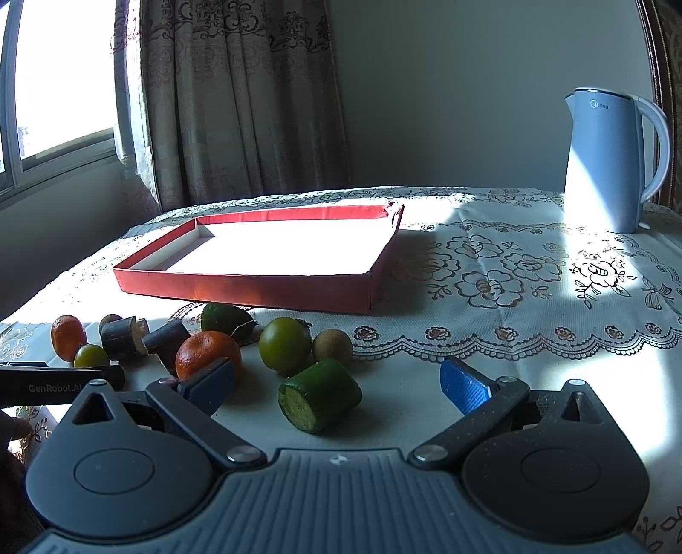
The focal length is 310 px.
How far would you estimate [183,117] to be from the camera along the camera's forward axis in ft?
2.356

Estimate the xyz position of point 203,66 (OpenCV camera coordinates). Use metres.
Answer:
(-0.393, -0.637, 0.715)

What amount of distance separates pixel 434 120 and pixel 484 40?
0.420 meters

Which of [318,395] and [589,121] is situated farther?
[589,121]

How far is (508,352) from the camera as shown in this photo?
0.193 metres

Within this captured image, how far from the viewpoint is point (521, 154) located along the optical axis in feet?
3.324

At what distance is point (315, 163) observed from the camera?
123.0 centimetres

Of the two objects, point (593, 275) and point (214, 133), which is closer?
point (593, 275)

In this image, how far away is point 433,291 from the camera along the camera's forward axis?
27.2 cm

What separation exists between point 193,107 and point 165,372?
78.3 cm

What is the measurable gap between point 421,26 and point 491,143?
563 mm

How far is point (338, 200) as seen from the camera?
0.582m

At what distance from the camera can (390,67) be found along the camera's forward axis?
1073mm

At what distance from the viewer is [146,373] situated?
209mm

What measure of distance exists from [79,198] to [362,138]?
1.109m

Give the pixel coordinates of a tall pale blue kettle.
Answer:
(605, 162)

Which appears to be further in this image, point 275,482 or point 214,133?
point 214,133

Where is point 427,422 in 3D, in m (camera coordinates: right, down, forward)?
(0.049, 0.076, 0.157)
